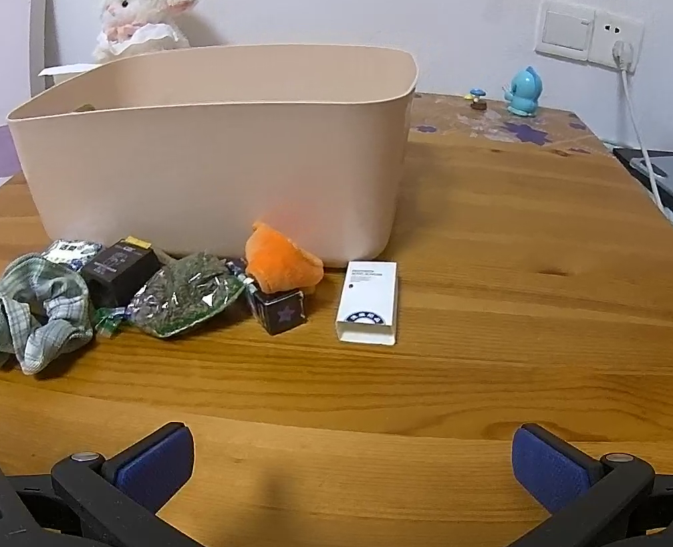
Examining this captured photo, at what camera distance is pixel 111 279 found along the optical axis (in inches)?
11.16

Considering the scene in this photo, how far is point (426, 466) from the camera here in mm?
215

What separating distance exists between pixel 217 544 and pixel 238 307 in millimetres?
157

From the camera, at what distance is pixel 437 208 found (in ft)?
1.377

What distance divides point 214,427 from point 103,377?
80mm

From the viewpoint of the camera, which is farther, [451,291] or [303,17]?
[303,17]

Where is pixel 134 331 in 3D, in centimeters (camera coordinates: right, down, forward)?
(-12.6, 3.4, 29.2)

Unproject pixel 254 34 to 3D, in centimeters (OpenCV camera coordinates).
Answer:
(-12.9, -37.6, 71.5)

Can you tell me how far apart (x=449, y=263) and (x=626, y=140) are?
0.602m

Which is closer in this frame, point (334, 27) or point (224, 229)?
point (224, 229)

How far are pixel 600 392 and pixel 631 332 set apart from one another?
6.7cm

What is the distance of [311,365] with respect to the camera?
0.270 metres

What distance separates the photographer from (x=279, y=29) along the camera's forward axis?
70.6cm

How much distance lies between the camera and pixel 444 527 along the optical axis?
0.188 metres

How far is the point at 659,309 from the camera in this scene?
1.005 feet

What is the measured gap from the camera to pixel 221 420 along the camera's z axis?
23.8 centimetres

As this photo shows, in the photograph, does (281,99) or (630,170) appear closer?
(281,99)

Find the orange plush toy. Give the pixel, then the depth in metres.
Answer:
(280, 258), 0.271 metres
